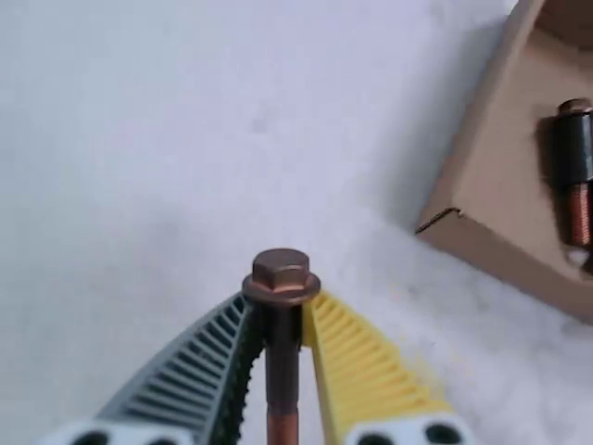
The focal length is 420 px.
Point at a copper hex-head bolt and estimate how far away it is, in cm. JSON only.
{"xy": [573, 144], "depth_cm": 24.3}
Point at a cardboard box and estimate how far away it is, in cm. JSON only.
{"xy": [510, 243], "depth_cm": 19.1}
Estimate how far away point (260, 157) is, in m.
0.223
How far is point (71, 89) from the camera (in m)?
0.222
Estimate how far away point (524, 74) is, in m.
0.263
